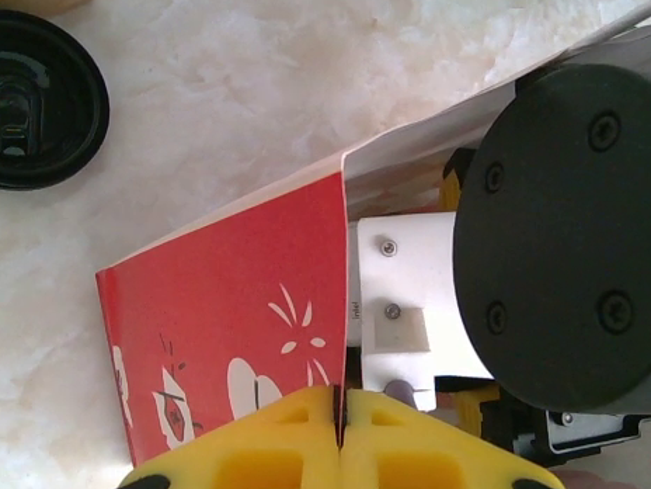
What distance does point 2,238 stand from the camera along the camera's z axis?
301mm

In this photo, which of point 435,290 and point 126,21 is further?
point 126,21

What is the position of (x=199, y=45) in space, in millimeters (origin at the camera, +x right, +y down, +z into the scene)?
(-84, -133, 364)

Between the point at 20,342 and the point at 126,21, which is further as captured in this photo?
the point at 126,21

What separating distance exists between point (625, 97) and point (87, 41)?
0.336 meters

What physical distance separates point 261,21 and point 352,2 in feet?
0.268

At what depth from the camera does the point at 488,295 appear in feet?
0.345

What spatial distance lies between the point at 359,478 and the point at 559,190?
0.179 ft

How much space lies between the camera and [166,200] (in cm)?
34.1

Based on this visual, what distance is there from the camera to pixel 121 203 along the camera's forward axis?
0.330 m

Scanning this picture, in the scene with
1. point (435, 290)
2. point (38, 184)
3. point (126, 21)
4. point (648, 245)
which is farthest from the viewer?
point (126, 21)

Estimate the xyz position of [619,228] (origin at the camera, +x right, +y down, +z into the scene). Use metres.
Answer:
(0.042, -0.002, 0.077)

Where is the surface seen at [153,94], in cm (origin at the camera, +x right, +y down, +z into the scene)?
(-10.9, -9.5, 34.6)

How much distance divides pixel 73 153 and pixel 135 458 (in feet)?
0.543

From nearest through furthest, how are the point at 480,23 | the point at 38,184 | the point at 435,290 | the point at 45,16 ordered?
the point at 435,290, the point at 38,184, the point at 45,16, the point at 480,23

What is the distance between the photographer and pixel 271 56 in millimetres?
385

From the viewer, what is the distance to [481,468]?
0.223 feet

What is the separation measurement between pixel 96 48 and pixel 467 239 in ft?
1.000

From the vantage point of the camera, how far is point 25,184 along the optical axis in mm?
286

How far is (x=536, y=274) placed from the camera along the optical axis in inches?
3.65

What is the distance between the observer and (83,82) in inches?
11.92

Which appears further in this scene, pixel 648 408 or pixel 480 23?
pixel 480 23

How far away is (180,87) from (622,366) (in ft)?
1.087
